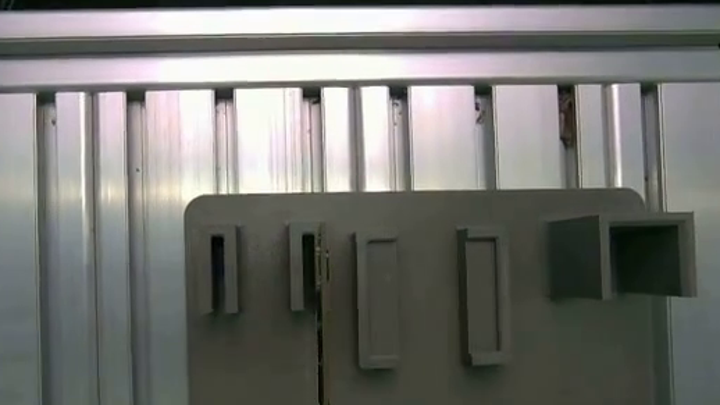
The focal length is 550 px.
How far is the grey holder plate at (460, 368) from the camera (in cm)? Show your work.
True size ≈ 20.7 cm
Edge pixels: (191, 375), (653, 366)
Size in the image = sqrt((653 - 191)^2 + (375 - 366)^2) = 462 px
Distance = focal length * true size / size in the image = 550 * 20.7 / 462 = 24.6 cm
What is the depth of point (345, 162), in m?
0.250
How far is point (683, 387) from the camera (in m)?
0.253
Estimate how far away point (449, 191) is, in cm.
24.4
